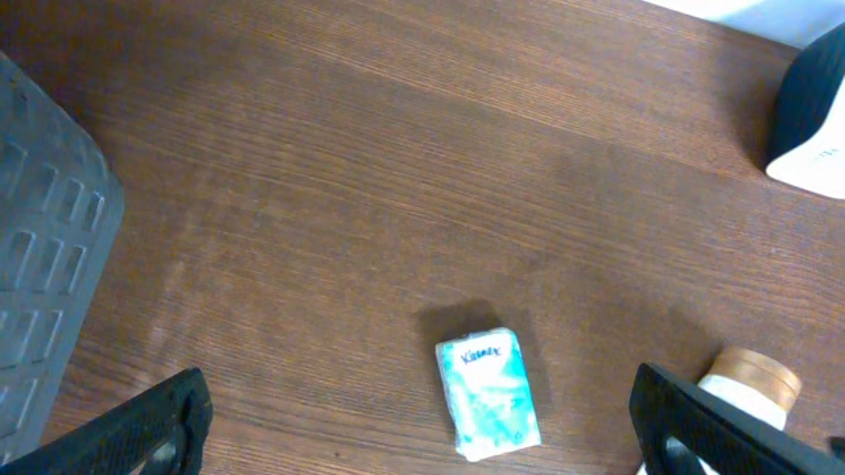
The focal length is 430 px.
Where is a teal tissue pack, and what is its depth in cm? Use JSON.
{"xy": [479, 358], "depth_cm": 28.0}
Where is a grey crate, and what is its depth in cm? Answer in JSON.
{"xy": [60, 189], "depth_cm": 21.3}
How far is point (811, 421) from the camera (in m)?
0.328
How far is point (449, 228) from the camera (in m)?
0.324
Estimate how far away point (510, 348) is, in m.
0.284
